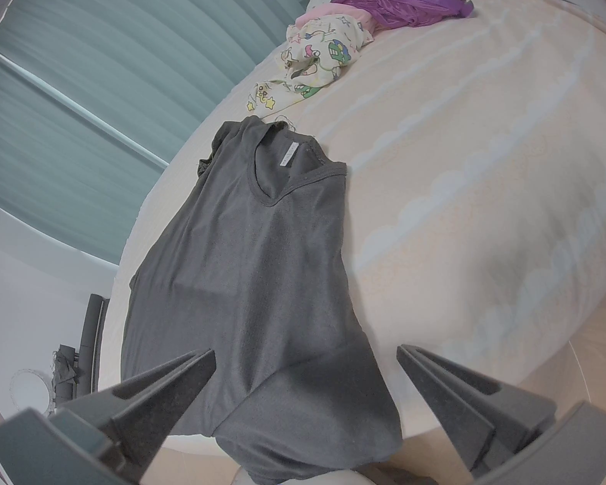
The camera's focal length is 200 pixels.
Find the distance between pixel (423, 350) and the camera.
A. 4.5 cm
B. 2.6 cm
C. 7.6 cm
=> C
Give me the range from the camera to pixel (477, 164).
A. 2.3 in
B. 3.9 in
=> B
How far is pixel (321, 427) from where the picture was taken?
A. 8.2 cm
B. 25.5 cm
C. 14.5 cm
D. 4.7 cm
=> A
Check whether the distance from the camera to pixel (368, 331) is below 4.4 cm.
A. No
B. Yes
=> A
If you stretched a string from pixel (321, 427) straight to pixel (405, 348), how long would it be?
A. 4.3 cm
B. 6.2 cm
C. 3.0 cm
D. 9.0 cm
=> B
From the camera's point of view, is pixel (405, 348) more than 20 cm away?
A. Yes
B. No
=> B
